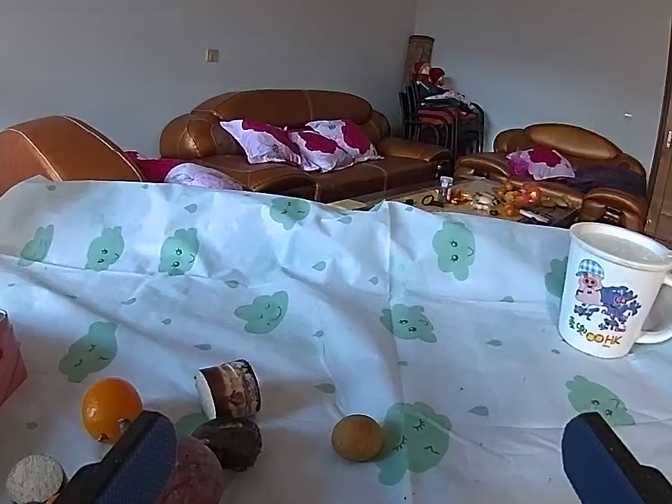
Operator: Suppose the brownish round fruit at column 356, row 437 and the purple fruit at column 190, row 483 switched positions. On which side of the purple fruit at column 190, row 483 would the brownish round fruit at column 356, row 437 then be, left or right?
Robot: Left.
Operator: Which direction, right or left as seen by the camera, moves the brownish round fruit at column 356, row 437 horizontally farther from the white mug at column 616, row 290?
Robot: Left.
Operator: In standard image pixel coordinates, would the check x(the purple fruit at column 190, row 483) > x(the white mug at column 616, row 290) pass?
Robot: No.
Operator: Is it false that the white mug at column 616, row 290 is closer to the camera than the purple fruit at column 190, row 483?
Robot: Yes.
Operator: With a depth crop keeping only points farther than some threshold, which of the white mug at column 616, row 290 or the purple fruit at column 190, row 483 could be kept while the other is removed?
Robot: The white mug.
